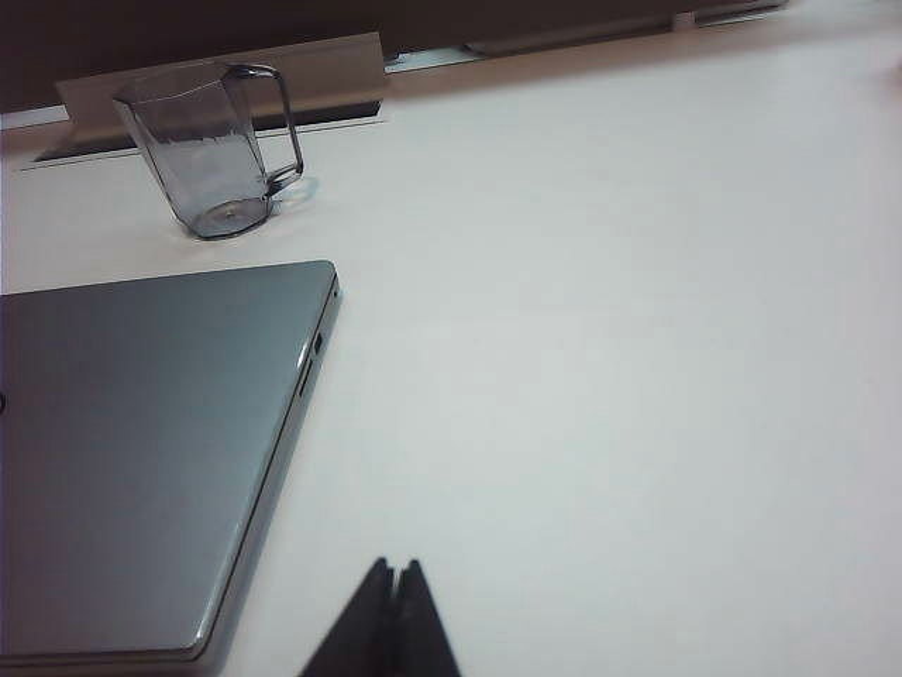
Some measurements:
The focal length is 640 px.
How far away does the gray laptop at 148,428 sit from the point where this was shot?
Approximately 282mm.
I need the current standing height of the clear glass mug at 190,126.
Approximately 101mm.
